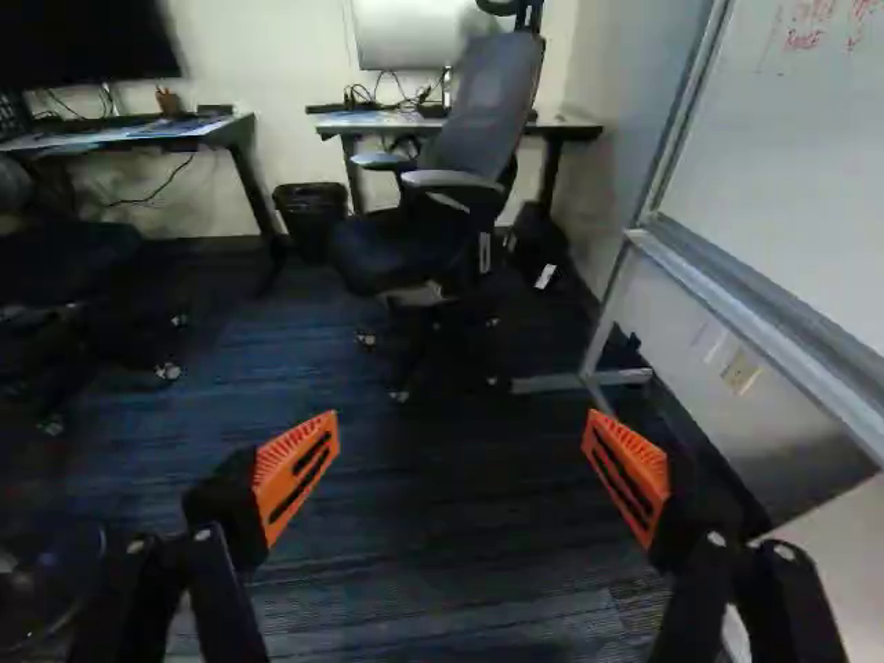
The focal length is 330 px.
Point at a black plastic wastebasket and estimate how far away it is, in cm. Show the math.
Pixel: (311, 216)
Edges: (310, 183), (310, 261)
Span in the image = 261 − 183 = 78 px
Real span ≈ 44.2 cm
Distance from the camera = focal length × real span ÷ span in the image = 330 × 44.2 ÷ 78 = 187.0 cm
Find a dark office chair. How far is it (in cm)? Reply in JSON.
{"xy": [495, 116], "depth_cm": 89.9}
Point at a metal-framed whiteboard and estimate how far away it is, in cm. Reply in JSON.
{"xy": [815, 178], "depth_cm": 45.6}
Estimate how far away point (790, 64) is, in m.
0.469
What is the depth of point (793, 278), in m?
0.500
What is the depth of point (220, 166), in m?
1.828
